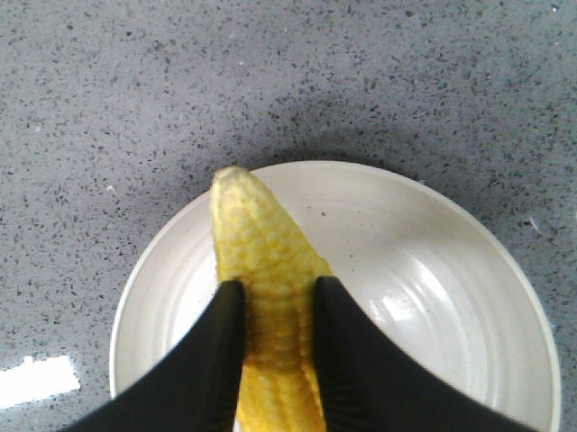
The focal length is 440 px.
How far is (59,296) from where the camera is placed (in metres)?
0.24

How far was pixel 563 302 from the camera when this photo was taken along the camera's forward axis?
0.21 metres

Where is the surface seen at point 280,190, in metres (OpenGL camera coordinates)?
(0.002, 0.003, -0.204)

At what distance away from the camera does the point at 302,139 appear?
219 mm

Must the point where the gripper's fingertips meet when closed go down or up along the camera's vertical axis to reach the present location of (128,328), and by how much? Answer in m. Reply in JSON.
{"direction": "down", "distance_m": 0.031}

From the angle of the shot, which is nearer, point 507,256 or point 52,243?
point 507,256

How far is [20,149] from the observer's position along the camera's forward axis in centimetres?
24.1

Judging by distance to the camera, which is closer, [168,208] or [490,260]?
[490,260]

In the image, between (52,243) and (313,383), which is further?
(52,243)

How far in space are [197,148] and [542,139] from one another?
0.533ft

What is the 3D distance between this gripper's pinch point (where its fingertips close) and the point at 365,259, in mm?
101

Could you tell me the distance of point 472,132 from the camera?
210 mm

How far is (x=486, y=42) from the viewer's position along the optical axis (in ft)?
0.69

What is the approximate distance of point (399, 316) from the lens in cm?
21.1

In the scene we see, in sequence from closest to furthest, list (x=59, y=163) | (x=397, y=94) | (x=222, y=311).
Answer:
(x=222, y=311) → (x=397, y=94) → (x=59, y=163)

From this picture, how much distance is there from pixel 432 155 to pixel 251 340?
0.14 meters

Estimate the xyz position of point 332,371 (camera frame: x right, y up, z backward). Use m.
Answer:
(0.011, -0.035, -0.090)

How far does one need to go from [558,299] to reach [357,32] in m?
0.16

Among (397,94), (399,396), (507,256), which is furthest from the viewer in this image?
(397,94)

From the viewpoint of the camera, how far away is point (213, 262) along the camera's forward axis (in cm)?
21.6

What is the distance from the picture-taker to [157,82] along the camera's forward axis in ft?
0.75

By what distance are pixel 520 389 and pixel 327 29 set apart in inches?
7.26

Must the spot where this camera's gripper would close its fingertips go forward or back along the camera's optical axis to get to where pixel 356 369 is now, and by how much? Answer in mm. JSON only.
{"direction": "back", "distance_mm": 45}

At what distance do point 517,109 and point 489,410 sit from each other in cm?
18.0

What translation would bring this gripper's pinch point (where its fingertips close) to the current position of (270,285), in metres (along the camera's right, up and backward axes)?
(-0.002, 0.008, 0.009)

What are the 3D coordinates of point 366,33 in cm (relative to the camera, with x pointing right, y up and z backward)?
(4.4, 7.8, -21.5)
